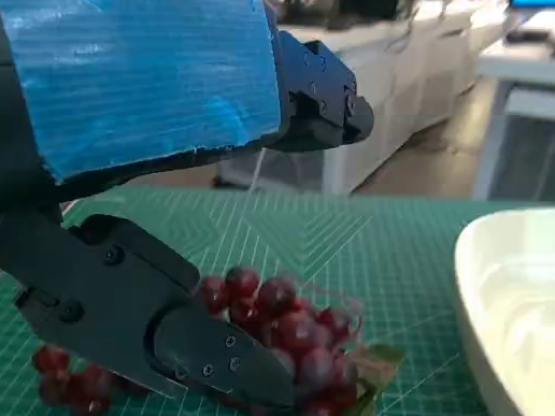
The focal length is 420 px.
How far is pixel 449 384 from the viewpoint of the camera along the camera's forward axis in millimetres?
223

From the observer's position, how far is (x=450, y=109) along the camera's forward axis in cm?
356.8

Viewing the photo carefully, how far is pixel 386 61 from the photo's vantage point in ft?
6.902

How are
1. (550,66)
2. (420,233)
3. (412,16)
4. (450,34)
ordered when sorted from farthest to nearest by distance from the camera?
(450,34), (412,16), (550,66), (420,233)

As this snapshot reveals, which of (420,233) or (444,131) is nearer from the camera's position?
(420,233)

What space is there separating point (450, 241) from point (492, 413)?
0.186m

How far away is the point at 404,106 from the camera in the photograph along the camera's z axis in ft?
8.521

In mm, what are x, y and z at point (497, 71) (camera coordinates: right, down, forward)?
(588, -365, 1119)

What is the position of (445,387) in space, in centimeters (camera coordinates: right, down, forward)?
(9.1, 9.7, 22.2)

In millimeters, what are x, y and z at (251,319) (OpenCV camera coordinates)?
(-13, 54, 204)

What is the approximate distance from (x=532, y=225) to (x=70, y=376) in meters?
0.294

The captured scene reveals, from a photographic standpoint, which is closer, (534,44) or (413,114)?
(534,44)

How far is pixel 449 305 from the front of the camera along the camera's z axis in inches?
11.09

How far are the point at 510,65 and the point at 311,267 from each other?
1.057 m

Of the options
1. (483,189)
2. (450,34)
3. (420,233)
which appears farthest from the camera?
(450,34)

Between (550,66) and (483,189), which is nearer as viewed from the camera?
(550,66)

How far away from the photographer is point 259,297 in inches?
8.27

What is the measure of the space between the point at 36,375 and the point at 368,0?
2.060m

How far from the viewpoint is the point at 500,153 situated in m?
1.317

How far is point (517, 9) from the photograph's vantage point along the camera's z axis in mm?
1135

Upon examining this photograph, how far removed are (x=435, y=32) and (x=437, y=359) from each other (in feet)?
9.170

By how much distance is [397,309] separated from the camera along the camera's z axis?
0.915 ft

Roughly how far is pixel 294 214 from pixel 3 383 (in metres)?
0.252
